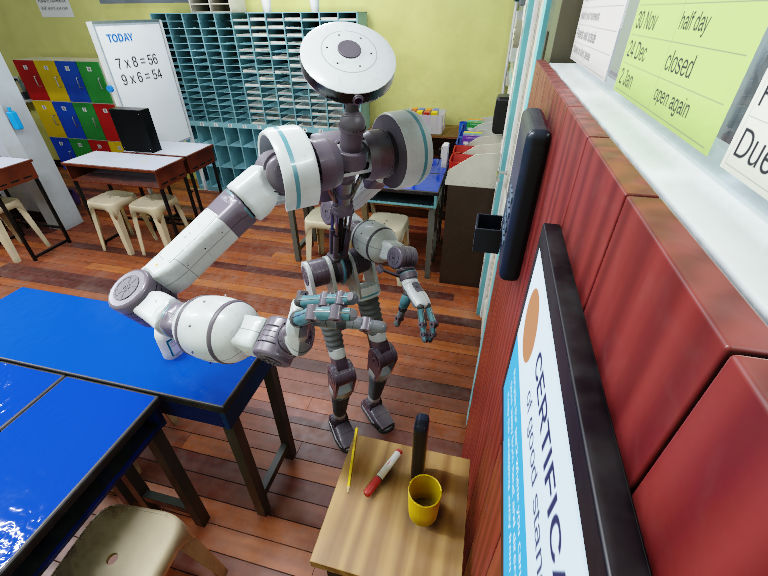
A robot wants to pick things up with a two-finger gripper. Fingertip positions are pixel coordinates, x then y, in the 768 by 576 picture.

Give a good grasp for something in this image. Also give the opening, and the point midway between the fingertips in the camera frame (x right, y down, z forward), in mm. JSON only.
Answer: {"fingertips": [[401, 507], [445, 514]], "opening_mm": 90, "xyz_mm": [82, 460, 807]}

